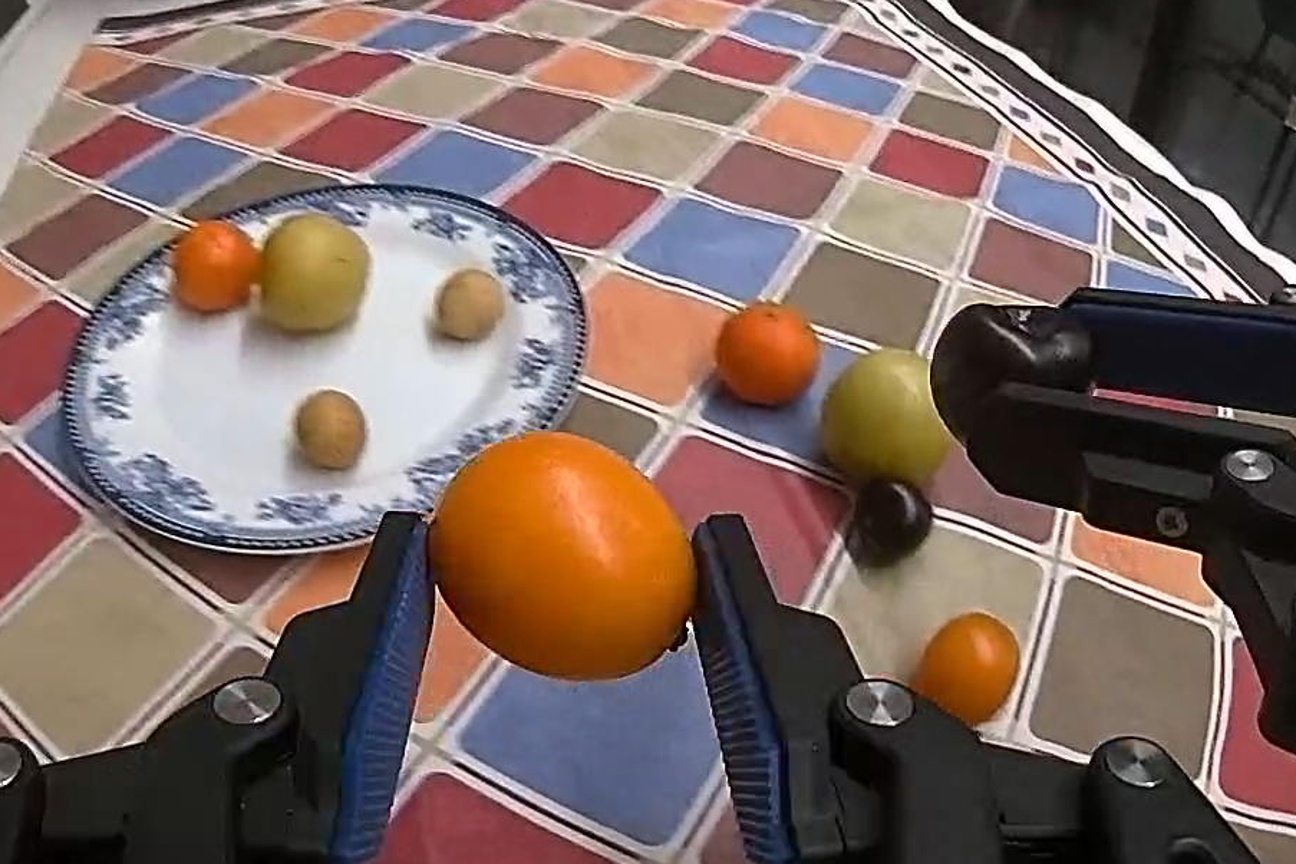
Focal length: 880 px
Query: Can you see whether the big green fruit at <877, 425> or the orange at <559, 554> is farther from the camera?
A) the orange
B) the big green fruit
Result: B
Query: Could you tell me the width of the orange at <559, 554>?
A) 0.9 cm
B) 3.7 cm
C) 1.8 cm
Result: B
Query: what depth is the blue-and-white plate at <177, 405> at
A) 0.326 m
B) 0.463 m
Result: A
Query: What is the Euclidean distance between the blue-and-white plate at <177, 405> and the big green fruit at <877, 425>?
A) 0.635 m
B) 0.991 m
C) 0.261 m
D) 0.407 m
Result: C
